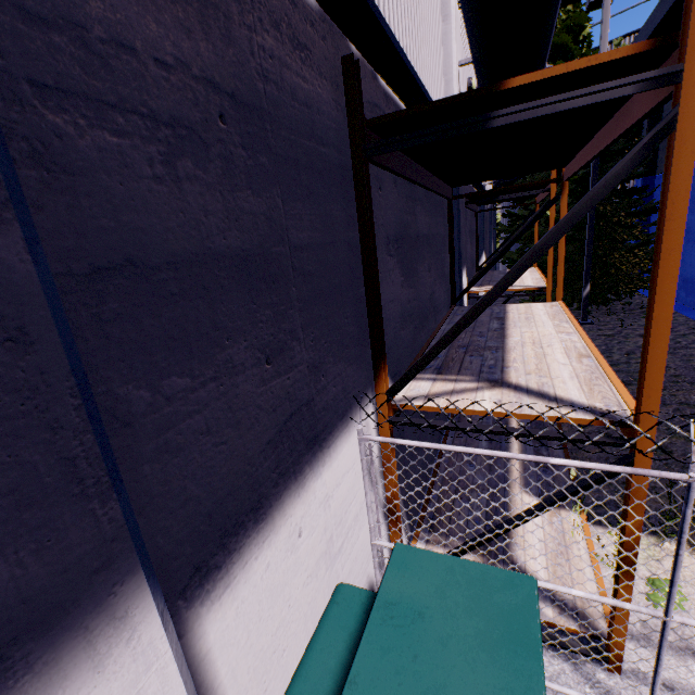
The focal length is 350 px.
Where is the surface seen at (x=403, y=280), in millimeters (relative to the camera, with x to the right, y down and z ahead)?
(628, -750, 3900)

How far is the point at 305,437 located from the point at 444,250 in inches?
212

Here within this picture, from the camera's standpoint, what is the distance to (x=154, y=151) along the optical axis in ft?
3.76

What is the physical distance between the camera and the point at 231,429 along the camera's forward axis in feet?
4.86

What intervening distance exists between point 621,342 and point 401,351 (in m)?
9.76

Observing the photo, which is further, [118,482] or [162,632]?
[162,632]

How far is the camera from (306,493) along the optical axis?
2.04 m

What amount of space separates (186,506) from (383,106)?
357 centimetres

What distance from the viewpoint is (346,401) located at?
8.36ft

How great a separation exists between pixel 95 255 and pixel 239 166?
0.78 meters

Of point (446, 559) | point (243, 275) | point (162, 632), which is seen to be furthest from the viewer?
point (446, 559)

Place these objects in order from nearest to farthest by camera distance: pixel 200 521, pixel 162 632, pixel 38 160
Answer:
pixel 38 160 → pixel 162 632 → pixel 200 521

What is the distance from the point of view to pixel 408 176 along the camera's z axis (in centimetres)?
356

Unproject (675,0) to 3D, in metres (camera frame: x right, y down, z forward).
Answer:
(10.76, -11.37, 11.38)

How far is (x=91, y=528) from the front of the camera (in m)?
0.79

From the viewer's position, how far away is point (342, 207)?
96.5 inches

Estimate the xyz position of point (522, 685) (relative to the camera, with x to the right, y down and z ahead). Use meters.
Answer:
(0.81, 1.56, 1.60)

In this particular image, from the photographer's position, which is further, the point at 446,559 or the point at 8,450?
the point at 446,559

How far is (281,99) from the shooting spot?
5.86 feet

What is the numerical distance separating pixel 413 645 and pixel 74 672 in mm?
1649

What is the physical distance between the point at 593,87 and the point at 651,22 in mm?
18932

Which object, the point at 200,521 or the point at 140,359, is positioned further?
the point at 200,521

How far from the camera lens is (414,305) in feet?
14.3
